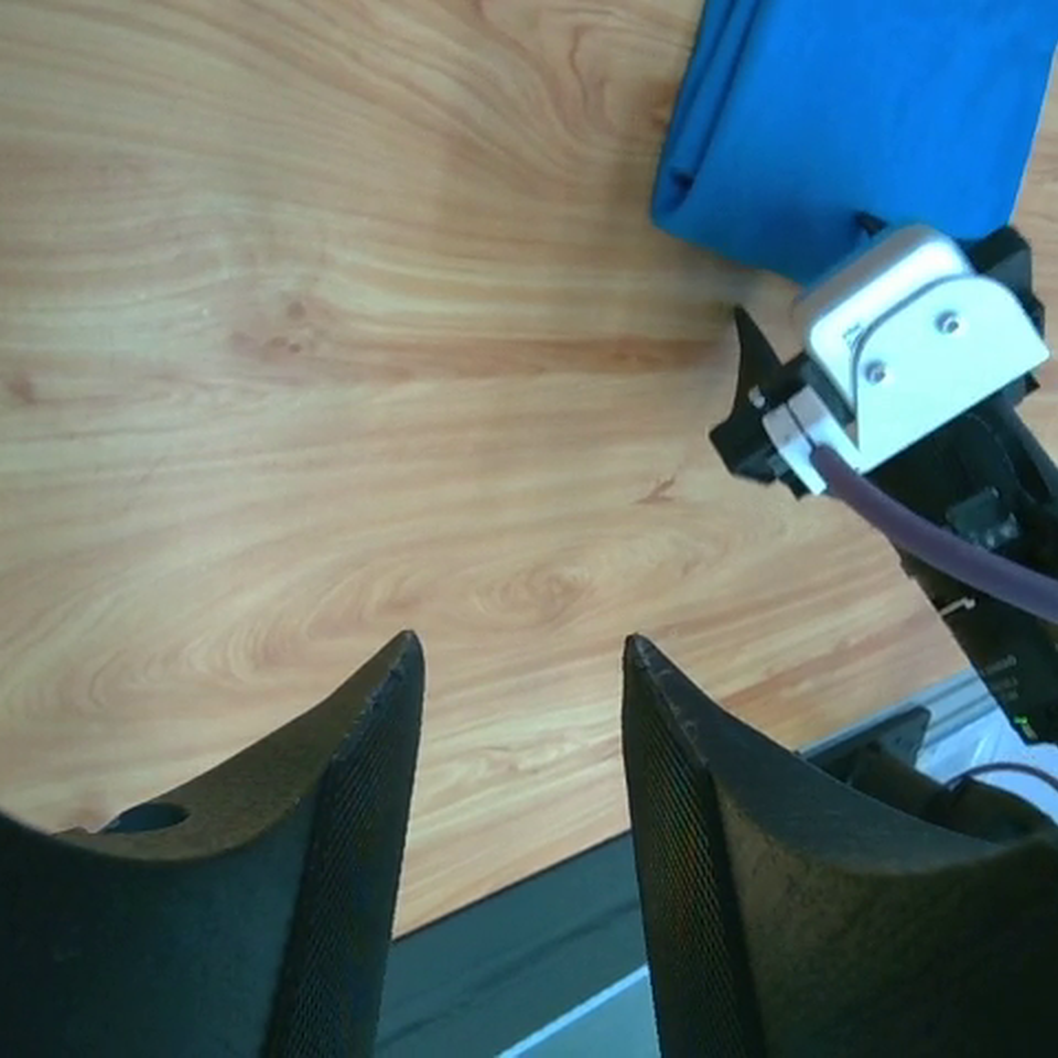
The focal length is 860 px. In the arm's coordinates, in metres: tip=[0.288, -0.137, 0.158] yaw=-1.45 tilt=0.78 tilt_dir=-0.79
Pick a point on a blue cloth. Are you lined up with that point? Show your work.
Blue cloth: at (823, 111)
Where the gripper would land if it went straight down: (215, 439)
Offset right in the image ~ 0.249 m
Offset up in the image ~ 0.098 m
Image right, in the arm's axes = (cos(yaw), sin(yaw)) = (cos(-1.45), sin(-1.45)) = (0.121, -0.993)
Image up, in the arm's axes = (-sin(yaw), cos(yaw)) = (0.993, 0.121)
Move = offset right * image right + offset up * image up = 0.249 * (0.121, -0.993) + 0.098 * (0.993, 0.121) = (0.127, -0.235) m
Goal = tip + move = (0.288, -0.137) + (0.127, -0.235) = (0.415, -0.372) m
Distance to move = sqrt(0.127**2 + (-0.235)**2) = 0.267 m
Lined up (within 0.02 m)? 0.267 >= 0.02, so no
